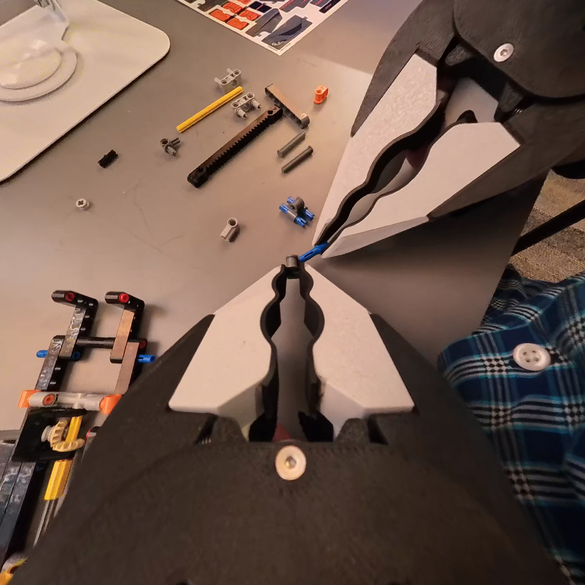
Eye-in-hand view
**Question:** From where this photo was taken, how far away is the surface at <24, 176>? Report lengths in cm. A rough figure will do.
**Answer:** 20

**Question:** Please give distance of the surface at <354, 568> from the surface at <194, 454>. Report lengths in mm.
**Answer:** 33

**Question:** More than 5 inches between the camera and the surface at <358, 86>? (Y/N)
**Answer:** Y

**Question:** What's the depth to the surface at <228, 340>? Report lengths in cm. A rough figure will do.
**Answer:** 8

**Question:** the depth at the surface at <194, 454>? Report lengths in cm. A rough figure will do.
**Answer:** 5

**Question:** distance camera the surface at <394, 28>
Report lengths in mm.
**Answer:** 255

